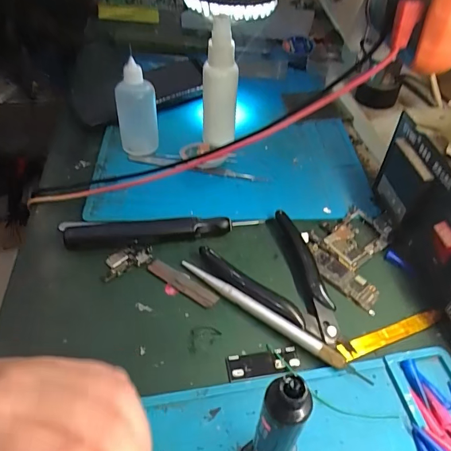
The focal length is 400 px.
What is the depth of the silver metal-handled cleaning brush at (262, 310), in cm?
26.5
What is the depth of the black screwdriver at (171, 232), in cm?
30.7
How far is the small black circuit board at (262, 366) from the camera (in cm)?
24.3
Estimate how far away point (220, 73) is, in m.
0.336
